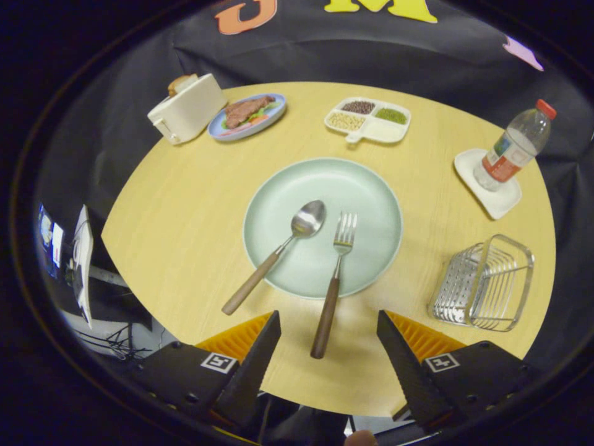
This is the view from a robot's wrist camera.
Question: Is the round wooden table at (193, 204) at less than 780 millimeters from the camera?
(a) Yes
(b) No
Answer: a

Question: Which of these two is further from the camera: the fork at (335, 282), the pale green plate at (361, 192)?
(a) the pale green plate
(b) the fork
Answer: a

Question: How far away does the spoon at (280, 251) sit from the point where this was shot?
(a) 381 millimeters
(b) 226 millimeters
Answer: b

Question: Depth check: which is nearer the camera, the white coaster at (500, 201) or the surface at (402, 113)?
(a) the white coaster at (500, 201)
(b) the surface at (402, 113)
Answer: a

